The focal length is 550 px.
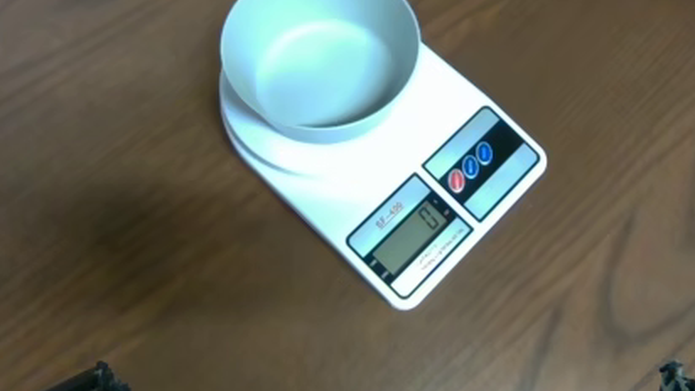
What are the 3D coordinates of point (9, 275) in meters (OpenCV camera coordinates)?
(-0.222, 0.053, 0.379)

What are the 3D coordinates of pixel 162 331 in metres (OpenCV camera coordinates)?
(-0.118, 0.088, 0.360)

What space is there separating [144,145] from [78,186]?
5.2cm

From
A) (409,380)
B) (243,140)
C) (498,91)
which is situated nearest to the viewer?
(409,380)

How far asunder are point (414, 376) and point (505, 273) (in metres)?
0.092

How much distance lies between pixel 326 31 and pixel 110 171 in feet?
0.595

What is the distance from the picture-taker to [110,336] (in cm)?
36.1

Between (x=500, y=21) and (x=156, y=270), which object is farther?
(x=500, y=21)

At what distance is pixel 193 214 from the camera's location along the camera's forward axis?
15.27 inches

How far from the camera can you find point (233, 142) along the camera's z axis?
384 mm

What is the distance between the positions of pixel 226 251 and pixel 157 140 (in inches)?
3.96

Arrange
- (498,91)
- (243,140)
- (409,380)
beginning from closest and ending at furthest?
(409,380)
(243,140)
(498,91)

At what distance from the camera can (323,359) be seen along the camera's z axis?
0.349 m

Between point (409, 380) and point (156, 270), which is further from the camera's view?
point (156, 270)

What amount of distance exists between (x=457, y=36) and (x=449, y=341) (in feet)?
0.778

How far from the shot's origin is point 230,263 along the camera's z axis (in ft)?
1.228

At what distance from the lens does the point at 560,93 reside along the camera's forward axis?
0.410 metres

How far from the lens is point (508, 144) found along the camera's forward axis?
0.377 meters

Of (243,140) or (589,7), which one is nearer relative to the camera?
(243,140)

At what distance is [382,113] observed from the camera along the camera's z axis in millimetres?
319

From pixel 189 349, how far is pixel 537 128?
28.7 centimetres

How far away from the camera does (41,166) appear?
40.6cm

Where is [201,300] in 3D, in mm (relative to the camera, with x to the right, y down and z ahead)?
(-95, 69, 366)
